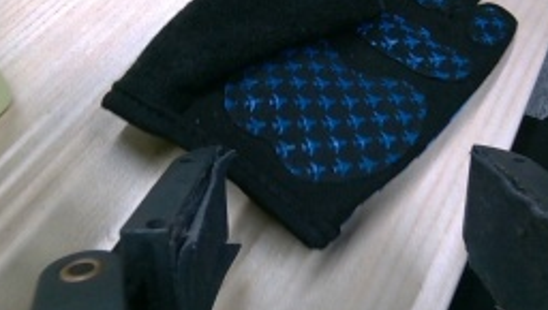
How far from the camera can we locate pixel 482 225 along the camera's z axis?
0.087 metres

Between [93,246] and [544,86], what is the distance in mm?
1068

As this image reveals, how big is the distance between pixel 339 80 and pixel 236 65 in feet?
0.095

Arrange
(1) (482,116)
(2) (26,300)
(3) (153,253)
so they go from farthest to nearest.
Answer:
(1) (482,116)
(2) (26,300)
(3) (153,253)

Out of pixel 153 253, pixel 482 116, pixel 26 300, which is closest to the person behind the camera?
pixel 153 253

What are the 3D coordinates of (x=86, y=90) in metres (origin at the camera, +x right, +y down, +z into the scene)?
(-0.053, -0.018, 0.136)

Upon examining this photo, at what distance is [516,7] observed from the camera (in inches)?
6.18

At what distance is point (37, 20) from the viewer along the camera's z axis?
147 mm

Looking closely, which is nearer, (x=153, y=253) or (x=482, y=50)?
(x=153, y=253)

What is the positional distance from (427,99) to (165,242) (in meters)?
0.090

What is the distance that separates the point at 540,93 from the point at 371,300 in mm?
1015

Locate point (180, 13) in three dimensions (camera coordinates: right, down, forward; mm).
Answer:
(-26, -40, 132)

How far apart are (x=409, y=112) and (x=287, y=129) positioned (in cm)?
3.5

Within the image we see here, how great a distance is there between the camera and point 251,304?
4.38 inches

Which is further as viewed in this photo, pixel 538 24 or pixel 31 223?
pixel 538 24

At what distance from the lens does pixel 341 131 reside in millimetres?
121

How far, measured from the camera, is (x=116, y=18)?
14.9 cm

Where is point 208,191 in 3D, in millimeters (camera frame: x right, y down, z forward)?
(-11, 6, 83)

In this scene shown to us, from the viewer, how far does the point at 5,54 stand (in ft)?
0.461

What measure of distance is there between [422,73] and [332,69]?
2.7 centimetres

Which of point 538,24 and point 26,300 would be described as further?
point 538,24

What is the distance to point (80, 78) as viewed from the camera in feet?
0.452

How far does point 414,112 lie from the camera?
4.97 inches
